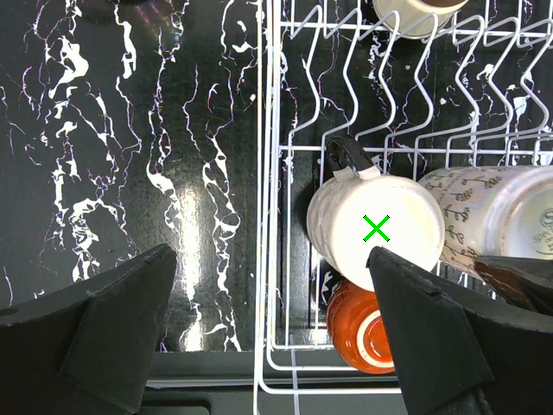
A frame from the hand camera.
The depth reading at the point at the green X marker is 22.7 cm.
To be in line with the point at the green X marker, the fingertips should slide 6.8 cm right.
